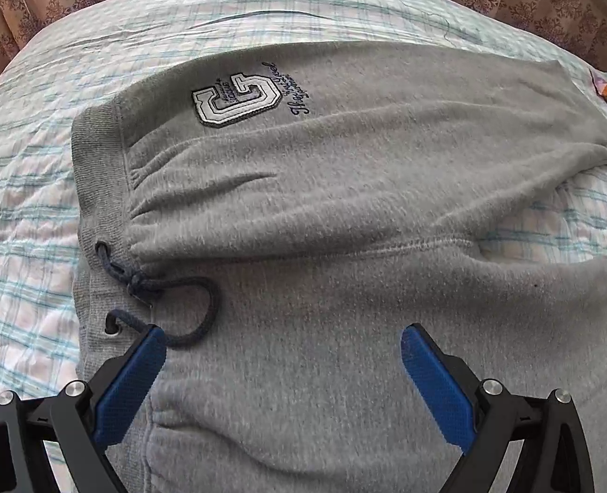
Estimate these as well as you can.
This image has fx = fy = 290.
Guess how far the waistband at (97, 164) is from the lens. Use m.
0.158 metres
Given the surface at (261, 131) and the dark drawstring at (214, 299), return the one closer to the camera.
the dark drawstring at (214, 299)
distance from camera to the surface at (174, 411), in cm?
10.9 centimetres
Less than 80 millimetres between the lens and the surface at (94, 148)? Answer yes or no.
no
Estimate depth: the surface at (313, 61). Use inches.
9.3 inches
